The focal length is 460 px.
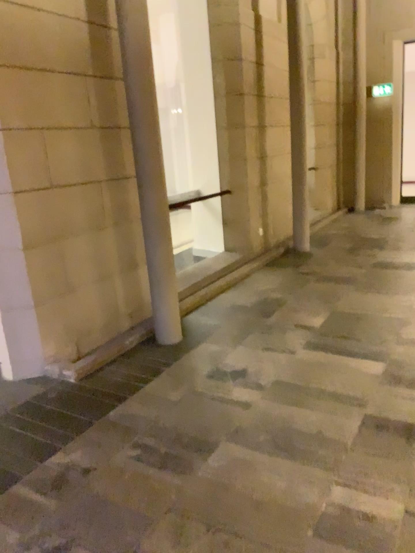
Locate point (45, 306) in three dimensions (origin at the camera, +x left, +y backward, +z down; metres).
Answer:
(1.16, -3.33, 0.26)

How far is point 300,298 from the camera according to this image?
460 centimetres

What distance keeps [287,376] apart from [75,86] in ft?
8.47

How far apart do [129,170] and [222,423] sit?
2.39m

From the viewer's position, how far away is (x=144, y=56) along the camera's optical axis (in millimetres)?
3254

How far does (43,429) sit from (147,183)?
5.90 feet

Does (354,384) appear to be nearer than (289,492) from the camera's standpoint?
No

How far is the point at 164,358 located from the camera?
3.50 m

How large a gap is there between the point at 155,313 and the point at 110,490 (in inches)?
65.1

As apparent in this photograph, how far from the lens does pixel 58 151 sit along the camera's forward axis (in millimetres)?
3318

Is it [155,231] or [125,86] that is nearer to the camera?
[155,231]

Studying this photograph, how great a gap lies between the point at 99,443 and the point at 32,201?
1666 millimetres

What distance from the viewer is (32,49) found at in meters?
3.06

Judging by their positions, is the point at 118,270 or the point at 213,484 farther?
the point at 118,270

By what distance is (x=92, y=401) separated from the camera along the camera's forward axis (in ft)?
9.61

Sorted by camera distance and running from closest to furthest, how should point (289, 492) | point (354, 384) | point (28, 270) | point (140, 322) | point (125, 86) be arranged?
point (289, 492) < point (354, 384) < point (28, 270) < point (125, 86) < point (140, 322)

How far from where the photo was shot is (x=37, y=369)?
333cm

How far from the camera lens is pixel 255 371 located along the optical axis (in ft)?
10.4

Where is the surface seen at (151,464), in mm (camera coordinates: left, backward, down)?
(274, -2301, 963)

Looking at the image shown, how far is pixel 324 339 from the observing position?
3.61 m

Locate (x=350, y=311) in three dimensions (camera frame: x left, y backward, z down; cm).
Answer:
(-128, -415, 36)

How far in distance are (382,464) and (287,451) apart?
45 cm

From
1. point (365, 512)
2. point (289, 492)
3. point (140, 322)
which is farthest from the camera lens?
point (140, 322)
